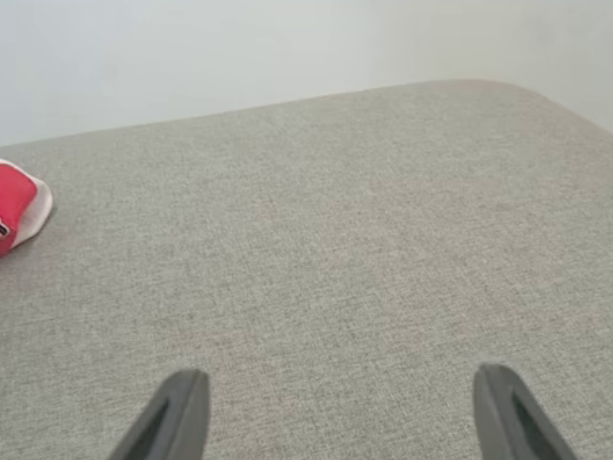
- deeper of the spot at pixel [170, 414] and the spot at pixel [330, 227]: The spot at pixel [330, 227].
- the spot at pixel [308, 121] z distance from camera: 47 centimetres.
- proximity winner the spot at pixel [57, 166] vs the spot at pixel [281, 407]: The spot at pixel [281, 407].
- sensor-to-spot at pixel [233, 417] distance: 22 centimetres.
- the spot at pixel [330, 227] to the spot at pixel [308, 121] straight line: 16 centimetres.
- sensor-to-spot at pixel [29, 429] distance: 22 centimetres.
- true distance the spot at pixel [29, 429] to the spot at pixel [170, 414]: 15 centimetres.
